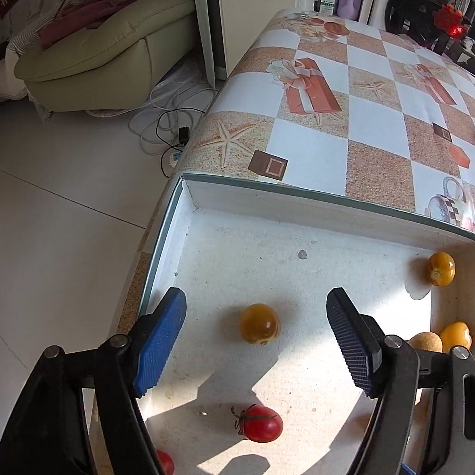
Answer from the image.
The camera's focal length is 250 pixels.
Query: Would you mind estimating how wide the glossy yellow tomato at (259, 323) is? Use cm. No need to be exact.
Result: 2 cm
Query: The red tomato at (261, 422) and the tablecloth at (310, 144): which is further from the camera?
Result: the tablecloth
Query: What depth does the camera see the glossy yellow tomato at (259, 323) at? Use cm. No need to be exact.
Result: 12 cm
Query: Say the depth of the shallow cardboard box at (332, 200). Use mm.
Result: 127 mm
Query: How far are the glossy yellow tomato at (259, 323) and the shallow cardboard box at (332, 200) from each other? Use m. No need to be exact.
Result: 0.07 m
